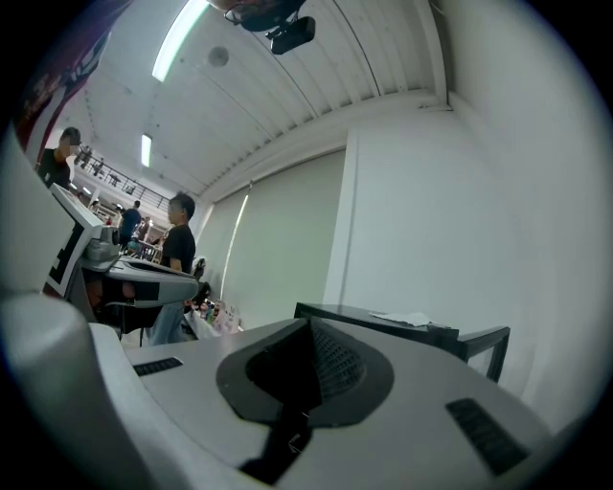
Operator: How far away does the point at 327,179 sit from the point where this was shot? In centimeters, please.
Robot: I'd say 150.6 centimeters.
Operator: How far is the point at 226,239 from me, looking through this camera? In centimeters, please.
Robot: Estimated at 226.0 centimeters.
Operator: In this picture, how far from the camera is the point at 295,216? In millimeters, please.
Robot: About 1556 millimeters from the camera.
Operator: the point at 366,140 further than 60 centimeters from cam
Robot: yes
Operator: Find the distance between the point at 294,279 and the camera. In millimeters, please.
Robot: 1280 millimeters.
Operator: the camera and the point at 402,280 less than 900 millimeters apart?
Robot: yes
